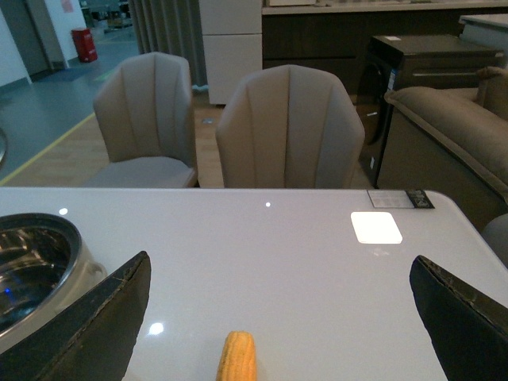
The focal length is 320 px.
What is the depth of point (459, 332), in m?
0.08
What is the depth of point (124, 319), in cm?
8.3
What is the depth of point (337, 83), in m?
1.01
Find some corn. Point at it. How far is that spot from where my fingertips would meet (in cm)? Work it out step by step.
Where the fingertips would meet: at (279, 265), depth ≈ 10.0 cm
Corn: at (236, 365), depth ≈ 36.2 cm
Forward = object depth - fingertip depth = 36.2 - 10.0 = 26.2 cm
Right of the fingertips ≈ -2.8 cm
Down from the fingertips ≈ 17.5 cm
Distance = √(forward² + right² + down²) = √(26.2² + (-2.8)² + 17.5²) = 31.6 cm
